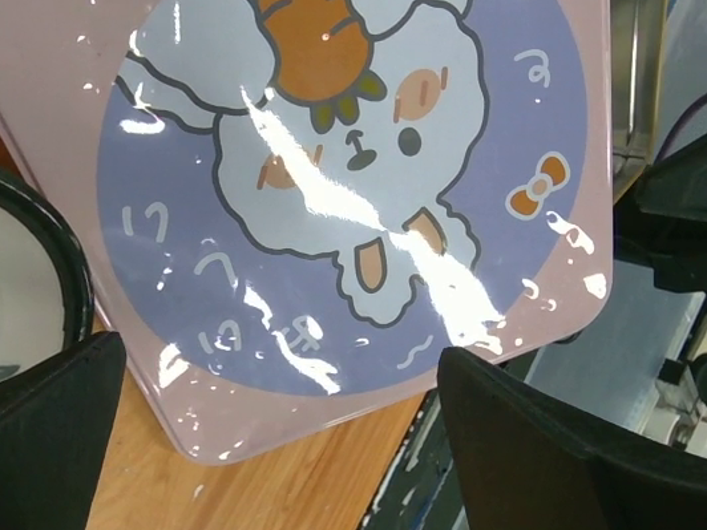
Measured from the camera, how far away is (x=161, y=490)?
0.218 meters

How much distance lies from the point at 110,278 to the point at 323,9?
0.098 m

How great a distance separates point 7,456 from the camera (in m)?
0.080

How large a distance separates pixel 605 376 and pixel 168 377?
53.0cm

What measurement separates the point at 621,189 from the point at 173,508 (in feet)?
0.982

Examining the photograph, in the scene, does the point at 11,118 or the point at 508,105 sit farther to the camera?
the point at 508,105

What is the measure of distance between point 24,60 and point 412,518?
35.6 centimetres

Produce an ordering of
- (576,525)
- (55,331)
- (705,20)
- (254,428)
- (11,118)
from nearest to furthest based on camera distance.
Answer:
(576,525), (11,118), (55,331), (254,428), (705,20)

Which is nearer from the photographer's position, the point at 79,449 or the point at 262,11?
the point at 79,449

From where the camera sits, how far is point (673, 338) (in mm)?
786

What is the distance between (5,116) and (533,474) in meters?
0.142

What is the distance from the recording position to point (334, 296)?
19.9 cm

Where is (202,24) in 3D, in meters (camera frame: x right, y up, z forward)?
(-0.040, 0.063, 0.148)

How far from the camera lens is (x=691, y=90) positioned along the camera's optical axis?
0.545 metres

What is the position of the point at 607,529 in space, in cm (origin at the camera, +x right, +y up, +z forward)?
(3.1, -3.3, 7.4)

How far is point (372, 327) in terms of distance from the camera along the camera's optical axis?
211 millimetres

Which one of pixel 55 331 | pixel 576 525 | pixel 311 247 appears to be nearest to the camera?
pixel 576 525

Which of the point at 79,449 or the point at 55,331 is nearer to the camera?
the point at 79,449

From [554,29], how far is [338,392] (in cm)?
14.3

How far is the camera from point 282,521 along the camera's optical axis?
0.282 metres

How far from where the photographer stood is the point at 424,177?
193 millimetres

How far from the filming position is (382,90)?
17.5 cm

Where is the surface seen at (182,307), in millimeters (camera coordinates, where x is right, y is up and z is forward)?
(-55, -14, 179)
